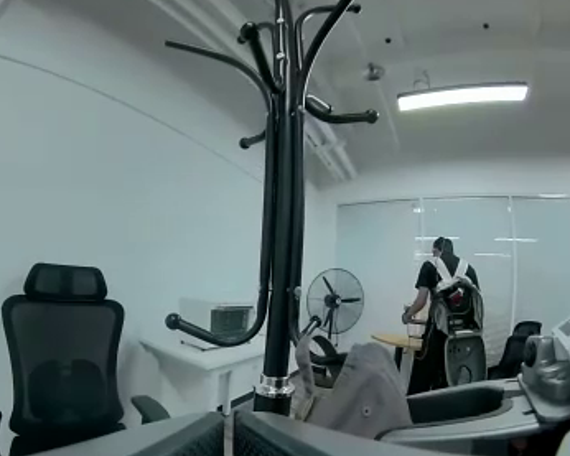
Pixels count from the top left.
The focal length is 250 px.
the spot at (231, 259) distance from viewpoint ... 2.13 m
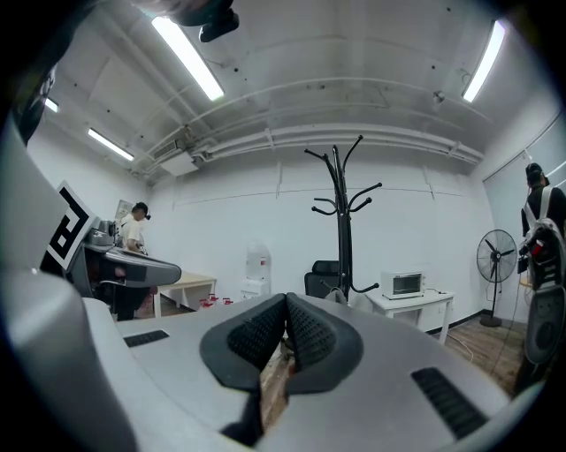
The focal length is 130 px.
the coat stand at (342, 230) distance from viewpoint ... 0.56 m
